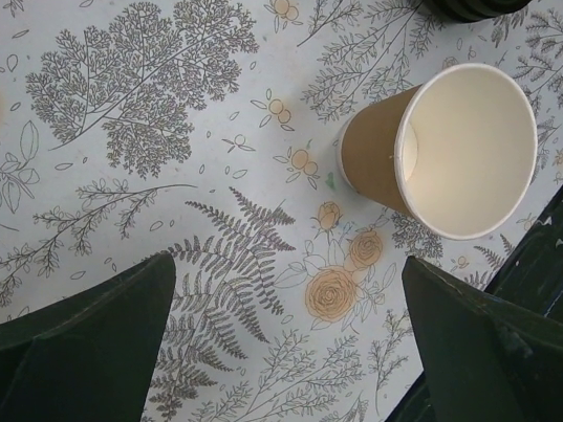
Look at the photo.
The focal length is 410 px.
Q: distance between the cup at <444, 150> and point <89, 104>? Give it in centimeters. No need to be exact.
22 cm

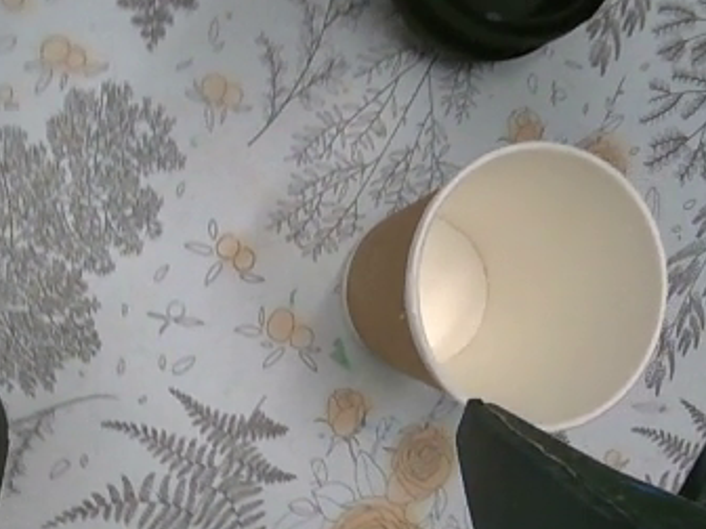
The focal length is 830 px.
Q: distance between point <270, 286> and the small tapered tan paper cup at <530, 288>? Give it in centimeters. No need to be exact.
10 cm

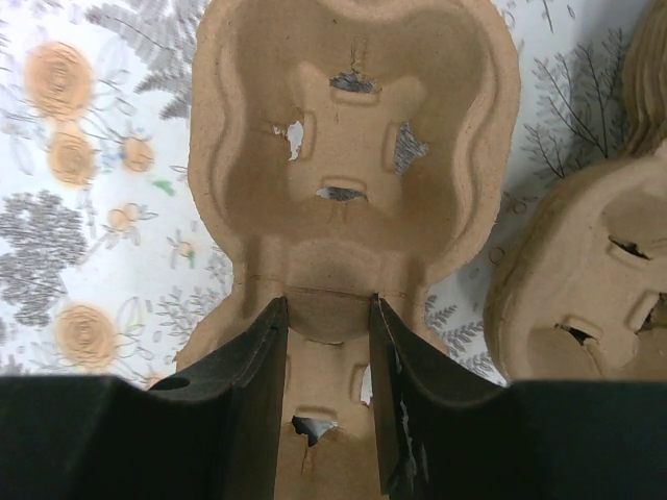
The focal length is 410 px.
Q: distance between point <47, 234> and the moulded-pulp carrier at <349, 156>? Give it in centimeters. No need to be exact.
19 cm

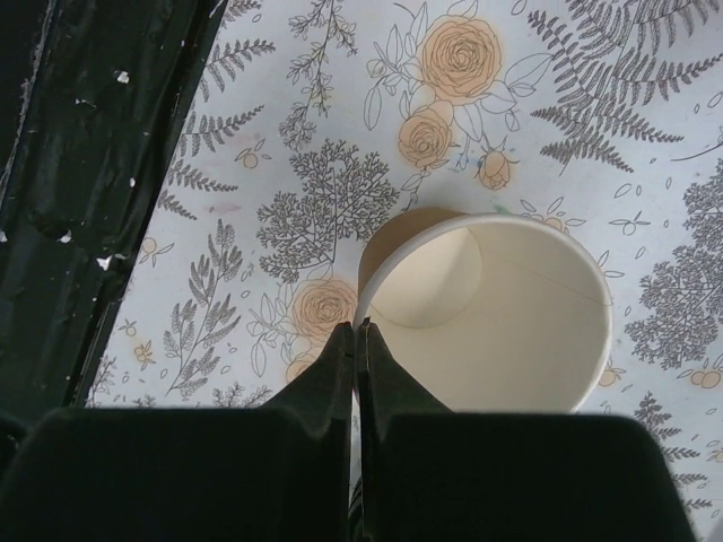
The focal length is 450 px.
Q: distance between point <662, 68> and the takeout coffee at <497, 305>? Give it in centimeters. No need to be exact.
14 cm

